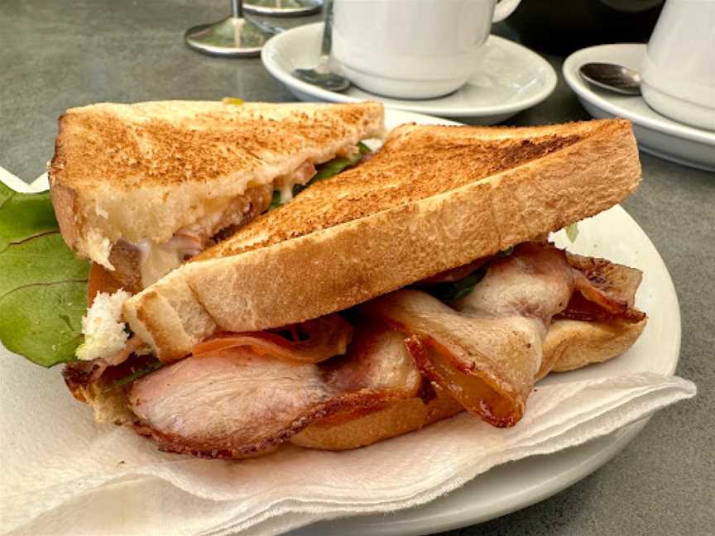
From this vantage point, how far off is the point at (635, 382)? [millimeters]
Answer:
237 mm.
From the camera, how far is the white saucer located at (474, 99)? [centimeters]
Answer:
44.8 cm.
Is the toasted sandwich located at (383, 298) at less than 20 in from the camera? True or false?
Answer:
True.
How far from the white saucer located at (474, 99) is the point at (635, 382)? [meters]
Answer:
0.232 m.
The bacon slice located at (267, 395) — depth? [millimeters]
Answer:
238 mm.
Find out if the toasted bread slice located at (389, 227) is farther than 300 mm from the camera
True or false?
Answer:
False.
